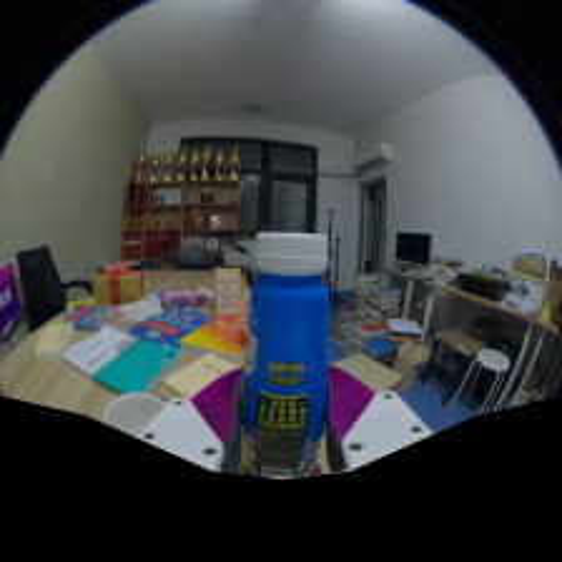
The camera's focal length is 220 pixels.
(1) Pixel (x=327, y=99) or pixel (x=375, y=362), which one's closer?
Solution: pixel (x=375, y=362)
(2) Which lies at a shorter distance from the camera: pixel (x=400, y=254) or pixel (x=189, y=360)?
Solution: pixel (x=189, y=360)
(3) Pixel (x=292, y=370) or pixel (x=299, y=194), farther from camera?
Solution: pixel (x=299, y=194)
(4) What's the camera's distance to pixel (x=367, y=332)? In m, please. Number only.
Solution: 1.68
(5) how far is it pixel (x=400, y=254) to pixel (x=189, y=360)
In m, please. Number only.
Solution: 2.66
